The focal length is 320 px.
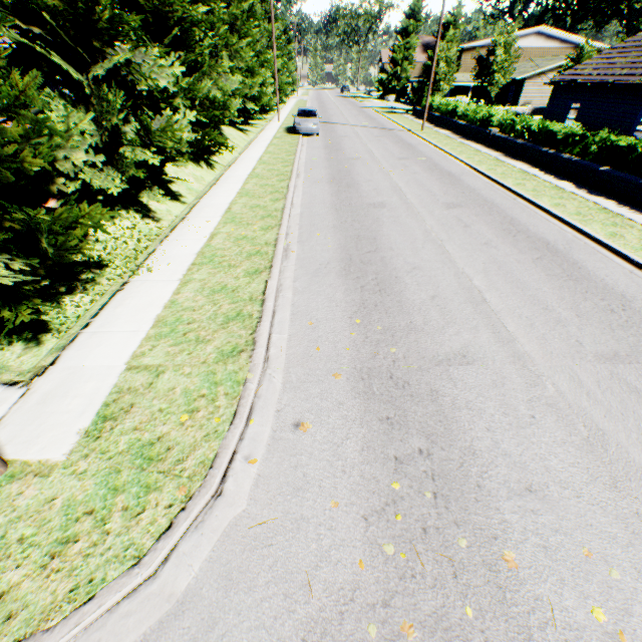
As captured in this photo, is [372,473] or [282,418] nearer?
[372,473]

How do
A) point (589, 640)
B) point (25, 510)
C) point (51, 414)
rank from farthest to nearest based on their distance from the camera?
point (51, 414) → point (25, 510) → point (589, 640)

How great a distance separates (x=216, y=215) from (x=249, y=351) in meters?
6.79

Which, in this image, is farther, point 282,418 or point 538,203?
point 538,203

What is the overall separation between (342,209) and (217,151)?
7731 millimetres

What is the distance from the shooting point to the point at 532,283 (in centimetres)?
722

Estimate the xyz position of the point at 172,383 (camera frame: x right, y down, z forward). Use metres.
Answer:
(-2.18, 0.92, 4.70)

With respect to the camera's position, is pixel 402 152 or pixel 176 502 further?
pixel 402 152

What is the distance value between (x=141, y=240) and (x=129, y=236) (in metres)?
0.32

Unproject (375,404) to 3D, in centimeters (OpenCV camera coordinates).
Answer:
(77, 119, 455)

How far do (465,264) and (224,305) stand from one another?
582cm

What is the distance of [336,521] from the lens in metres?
3.34

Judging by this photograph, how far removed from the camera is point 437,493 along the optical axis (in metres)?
3.57

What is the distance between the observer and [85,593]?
9.19ft

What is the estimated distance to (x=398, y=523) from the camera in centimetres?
333

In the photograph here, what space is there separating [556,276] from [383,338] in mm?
4918

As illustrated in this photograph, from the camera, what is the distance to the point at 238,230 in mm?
9336

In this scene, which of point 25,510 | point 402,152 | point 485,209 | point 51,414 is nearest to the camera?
point 25,510

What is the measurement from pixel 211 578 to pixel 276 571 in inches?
23.5

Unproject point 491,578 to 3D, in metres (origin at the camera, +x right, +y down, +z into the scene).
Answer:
(1.57, 2.38, 2.96)

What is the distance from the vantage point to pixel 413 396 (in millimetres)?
4660

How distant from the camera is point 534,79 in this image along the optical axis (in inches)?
1575

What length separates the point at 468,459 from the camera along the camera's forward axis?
3885 millimetres
